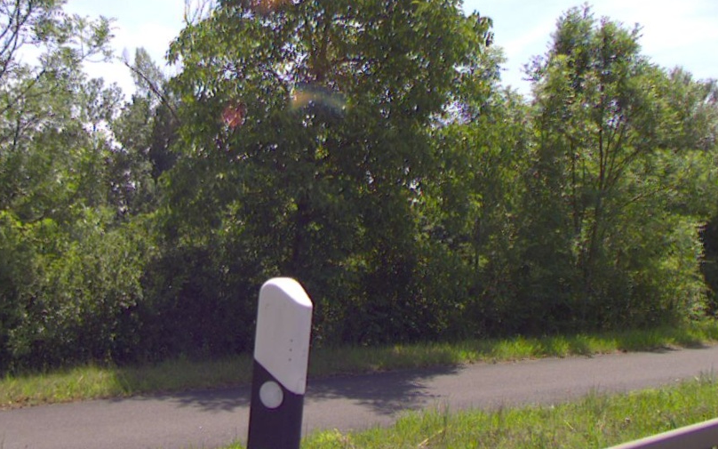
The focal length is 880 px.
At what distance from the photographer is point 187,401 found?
835 cm

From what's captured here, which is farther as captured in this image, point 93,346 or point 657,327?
point 657,327

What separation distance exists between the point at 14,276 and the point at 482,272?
8.12 meters

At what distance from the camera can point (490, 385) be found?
10.1 m

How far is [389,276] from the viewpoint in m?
14.5

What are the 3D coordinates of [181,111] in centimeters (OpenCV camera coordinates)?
(-219, -136, 1082)

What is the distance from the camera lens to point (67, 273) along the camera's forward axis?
994 centimetres

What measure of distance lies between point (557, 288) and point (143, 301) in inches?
297

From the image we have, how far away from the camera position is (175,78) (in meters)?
13.1

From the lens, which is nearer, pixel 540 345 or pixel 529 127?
pixel 540 345

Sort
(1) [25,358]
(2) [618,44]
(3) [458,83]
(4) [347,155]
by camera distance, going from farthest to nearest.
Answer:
(2) [618,44] → (3) [458,83] → (4) [347,155] → (1) [25,358]

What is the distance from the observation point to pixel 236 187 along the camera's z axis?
475 inches

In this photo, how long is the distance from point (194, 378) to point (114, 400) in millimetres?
1177

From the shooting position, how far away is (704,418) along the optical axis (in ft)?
25.7

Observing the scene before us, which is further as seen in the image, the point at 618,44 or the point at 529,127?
the point at 618,44

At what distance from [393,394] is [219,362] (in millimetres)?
2210

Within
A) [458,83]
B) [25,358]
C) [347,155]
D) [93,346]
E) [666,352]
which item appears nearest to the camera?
[25,358]

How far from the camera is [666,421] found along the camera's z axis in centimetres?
798

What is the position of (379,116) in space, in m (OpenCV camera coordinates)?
(0.27, -1.56, 13.58)

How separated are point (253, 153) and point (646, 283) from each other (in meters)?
10.8

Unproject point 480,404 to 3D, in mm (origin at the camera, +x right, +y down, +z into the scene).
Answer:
(1091, 1608, 8448)

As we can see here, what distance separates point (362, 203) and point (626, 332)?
5.86 m

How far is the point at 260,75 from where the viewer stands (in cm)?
1279
